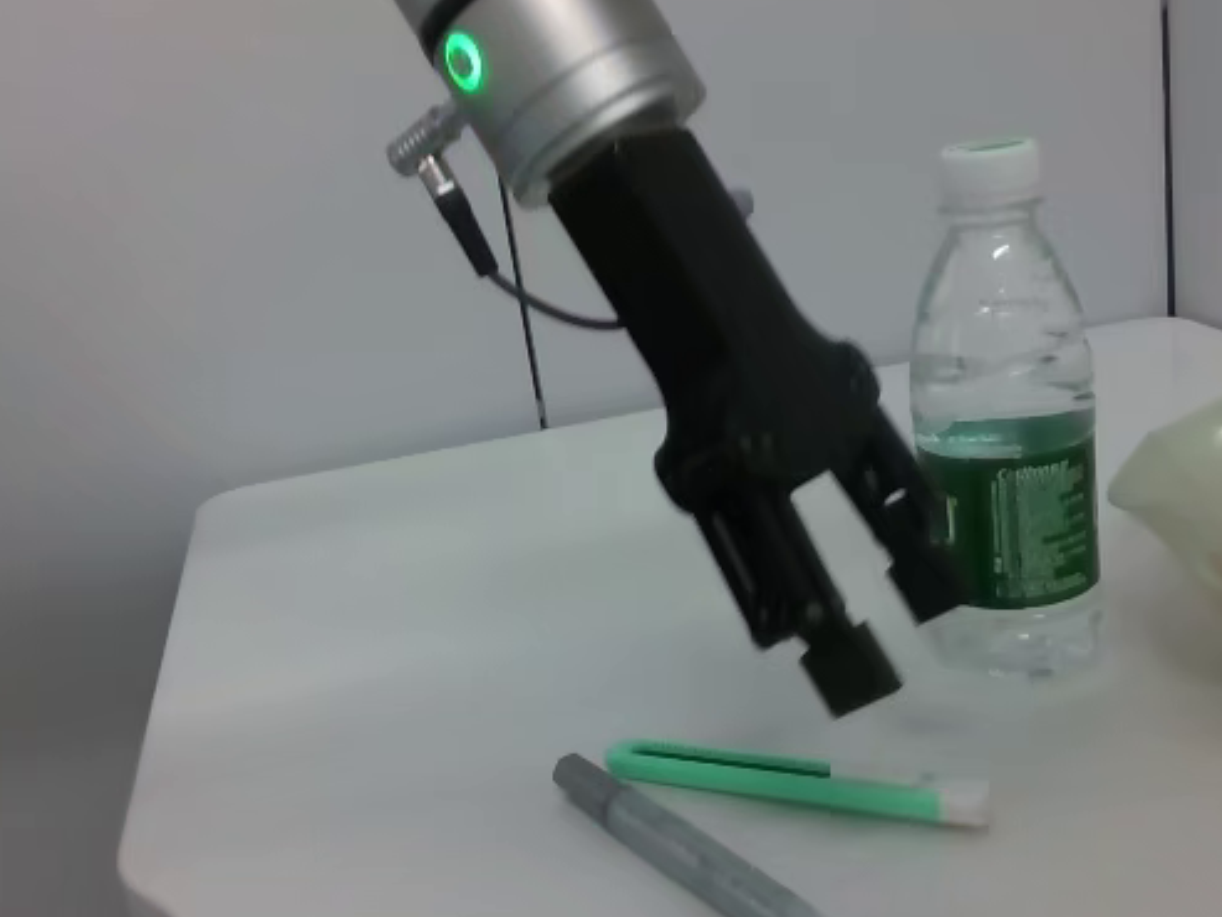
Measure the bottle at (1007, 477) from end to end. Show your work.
Real size ≈ 17.8 cm
Edges: (985, 141), (1021, 675)
Size in pixels = √((1021 − 985)² + (675 − 141)²) = 535 px
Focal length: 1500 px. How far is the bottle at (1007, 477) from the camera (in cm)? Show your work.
Depth = focal length × real size / size in pixels = 1500 × 17.8 / 535 = 49.9 cm
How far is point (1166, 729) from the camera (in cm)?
47.4
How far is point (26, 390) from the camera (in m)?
0.812
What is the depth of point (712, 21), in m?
0.836
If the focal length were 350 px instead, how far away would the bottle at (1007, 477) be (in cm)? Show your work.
Depth = focal length × real size / size in pixels = 350 × 17.8 / 535 = 11.6 cm
